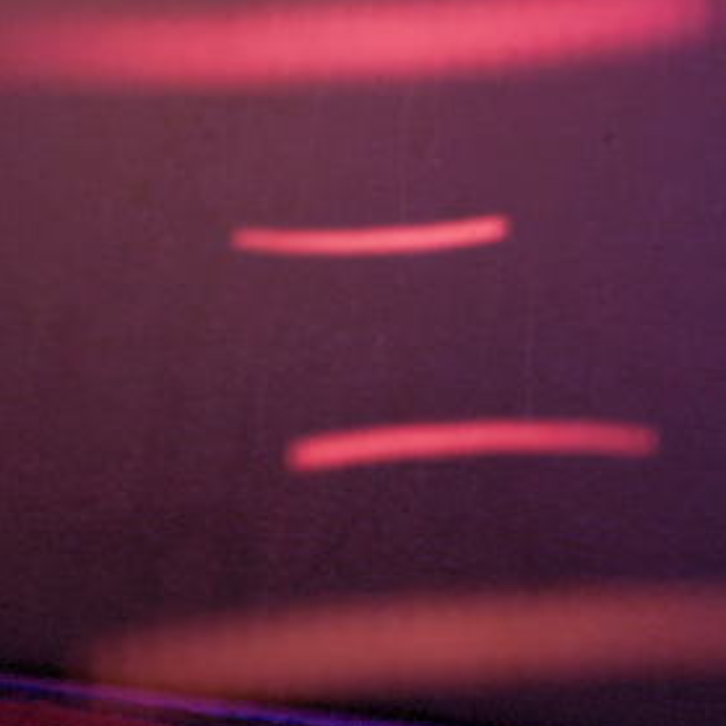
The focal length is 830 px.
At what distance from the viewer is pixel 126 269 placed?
23.4 feet

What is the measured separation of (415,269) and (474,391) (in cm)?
110

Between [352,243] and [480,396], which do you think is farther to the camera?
[352,243]

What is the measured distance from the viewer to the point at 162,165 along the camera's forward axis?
730 cm

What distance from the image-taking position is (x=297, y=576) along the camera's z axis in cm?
616

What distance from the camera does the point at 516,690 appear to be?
219 inches

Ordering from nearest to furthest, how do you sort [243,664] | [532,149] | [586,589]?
[586,589]
[243,664]
[532,149]

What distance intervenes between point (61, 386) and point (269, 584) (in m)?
2.41

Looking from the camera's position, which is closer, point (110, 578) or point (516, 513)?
point (516, 513)

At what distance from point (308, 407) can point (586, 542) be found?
228 cm

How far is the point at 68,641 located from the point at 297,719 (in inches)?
79.8

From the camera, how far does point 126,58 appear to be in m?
7.67

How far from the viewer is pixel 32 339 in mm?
7152

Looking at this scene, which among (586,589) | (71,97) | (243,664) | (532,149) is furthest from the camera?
(71,97)

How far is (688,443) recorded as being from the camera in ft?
18.3

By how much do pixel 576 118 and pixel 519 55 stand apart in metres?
0.79

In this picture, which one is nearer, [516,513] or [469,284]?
[516,513]

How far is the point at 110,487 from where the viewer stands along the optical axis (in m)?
6.66

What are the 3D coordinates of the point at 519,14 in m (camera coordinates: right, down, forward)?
(1.33, -2.95, 6.82)

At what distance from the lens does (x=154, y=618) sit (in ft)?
20.8

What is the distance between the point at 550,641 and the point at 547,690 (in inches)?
12.1

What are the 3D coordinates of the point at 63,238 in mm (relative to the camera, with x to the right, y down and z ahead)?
(-2563, -1099, 7338)

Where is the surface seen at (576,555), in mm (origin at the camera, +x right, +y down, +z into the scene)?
(1468, 1298, 5650)
